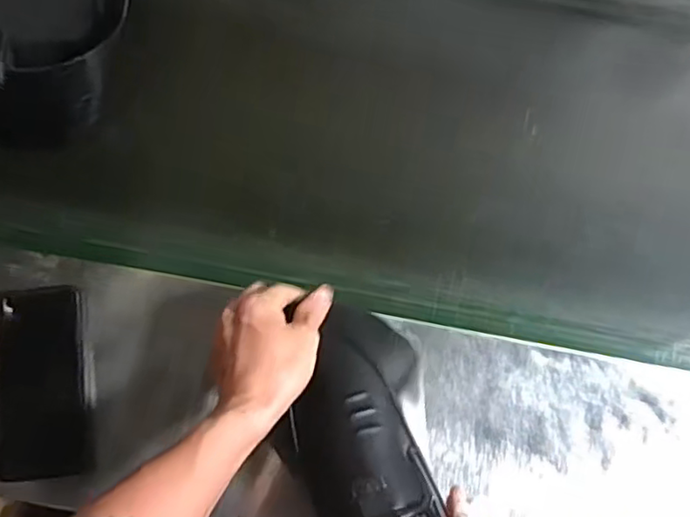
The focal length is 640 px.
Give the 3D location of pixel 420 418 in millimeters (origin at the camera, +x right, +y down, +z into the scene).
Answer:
(66, 137, 534)

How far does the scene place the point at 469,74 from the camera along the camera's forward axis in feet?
2.355

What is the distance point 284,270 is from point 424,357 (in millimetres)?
160

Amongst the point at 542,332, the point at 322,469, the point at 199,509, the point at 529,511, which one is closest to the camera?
the point at 199,509

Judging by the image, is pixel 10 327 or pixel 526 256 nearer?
pixel 10 327

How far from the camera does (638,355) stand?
2.004 feet

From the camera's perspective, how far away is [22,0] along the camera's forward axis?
0.677m

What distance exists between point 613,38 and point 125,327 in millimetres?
647

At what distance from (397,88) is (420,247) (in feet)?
0.608

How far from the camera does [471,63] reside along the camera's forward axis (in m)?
0.721

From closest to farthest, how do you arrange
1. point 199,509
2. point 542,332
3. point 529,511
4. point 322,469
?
1. point 199,509
2. point 322,469
3. point 529,511
4. point 542,332

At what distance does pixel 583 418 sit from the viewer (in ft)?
1.870

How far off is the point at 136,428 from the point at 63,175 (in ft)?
0.907

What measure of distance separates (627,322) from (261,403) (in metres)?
0.397

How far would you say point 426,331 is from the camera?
0.571 metres

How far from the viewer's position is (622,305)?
641mm

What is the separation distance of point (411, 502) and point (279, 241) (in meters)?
0.281

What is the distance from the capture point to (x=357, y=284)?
0.615 meters

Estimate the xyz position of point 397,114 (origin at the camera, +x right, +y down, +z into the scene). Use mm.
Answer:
(58, -154, 694)

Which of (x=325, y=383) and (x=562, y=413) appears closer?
(x=325, y=383)

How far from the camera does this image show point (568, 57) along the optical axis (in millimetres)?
746

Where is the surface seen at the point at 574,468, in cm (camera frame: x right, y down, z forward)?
(21.0, 19.2, 56.2)

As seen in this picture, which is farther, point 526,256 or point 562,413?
point 526,256
